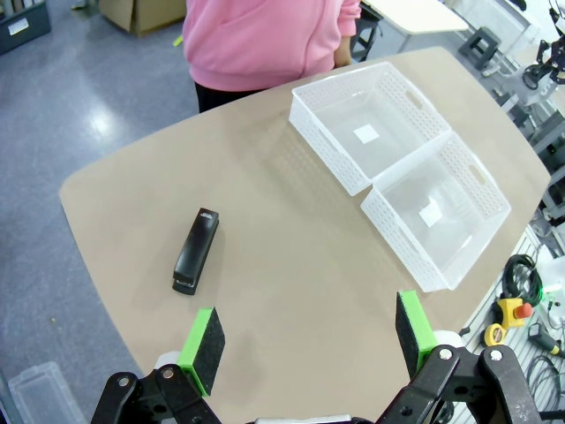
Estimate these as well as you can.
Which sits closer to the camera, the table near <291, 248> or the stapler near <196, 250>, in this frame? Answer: The stapler
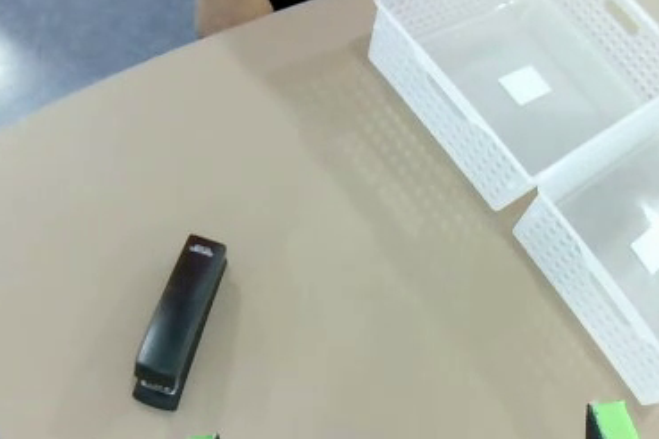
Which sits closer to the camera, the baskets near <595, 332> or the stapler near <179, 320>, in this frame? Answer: The stapler
